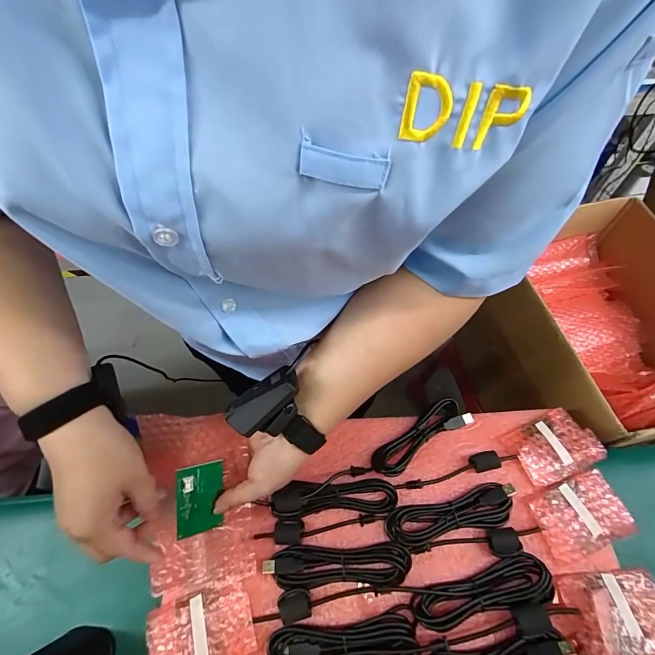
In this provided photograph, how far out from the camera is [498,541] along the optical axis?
0.38 meters

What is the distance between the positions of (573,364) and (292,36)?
0.55 meters

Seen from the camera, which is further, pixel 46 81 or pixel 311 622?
pixel 311 622

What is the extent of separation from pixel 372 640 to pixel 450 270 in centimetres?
36.7

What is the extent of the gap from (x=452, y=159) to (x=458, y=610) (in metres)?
0.42

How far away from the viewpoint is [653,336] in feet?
2.23

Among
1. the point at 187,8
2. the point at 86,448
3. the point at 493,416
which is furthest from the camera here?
the point at 493,416

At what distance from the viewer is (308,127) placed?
0.13m

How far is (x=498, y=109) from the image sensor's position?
131mm

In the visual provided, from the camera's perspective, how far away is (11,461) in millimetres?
667

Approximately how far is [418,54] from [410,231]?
6.9 centimetres

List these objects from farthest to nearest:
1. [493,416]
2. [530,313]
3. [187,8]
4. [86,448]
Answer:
[530,313], [493,416], [86,448], [187,8]

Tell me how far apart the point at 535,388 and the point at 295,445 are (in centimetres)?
45.0

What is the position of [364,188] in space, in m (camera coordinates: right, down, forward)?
(0.015, -0.058, 0.146)

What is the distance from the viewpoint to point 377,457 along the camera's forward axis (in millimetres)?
437

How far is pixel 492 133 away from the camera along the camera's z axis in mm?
137

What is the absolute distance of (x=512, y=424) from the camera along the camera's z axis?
0.47 metres

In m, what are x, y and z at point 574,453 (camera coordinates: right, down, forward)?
(0.307, 0.157, 0.431)

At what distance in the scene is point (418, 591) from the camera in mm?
362

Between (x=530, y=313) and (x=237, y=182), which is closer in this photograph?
(x=237, y=182)

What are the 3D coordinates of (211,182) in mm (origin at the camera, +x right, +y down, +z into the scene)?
(-49, -61, 147)

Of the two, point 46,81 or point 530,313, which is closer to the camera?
point 46,81

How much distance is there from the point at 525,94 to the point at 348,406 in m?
0.26
